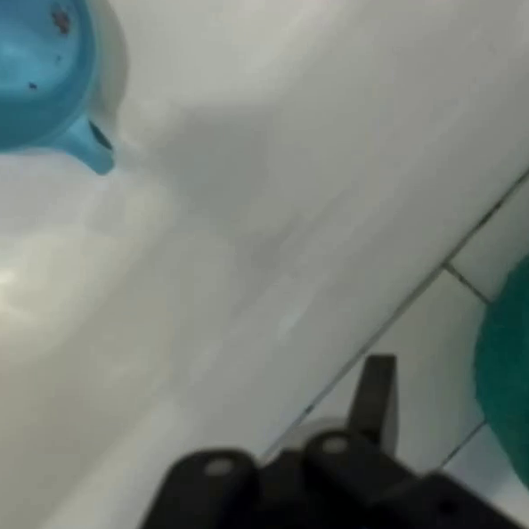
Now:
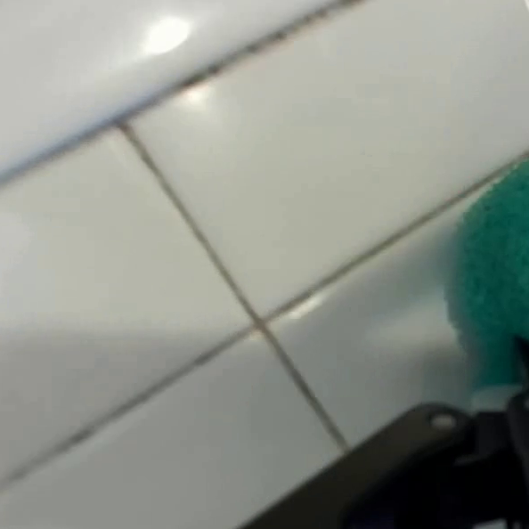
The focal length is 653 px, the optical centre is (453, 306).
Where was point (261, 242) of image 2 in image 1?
out of view
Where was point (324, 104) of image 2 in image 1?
out of view
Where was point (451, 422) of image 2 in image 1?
on the gripper
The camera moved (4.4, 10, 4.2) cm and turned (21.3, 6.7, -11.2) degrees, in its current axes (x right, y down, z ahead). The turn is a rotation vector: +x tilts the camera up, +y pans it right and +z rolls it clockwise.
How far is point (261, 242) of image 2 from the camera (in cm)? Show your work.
Same point in image 1: out of view, so can't triangulate
Depth: about 16.7 cm
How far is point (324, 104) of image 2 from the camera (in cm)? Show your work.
Same point in image 1: out of view, so can't triangulate
Depth: about 16.9 cm
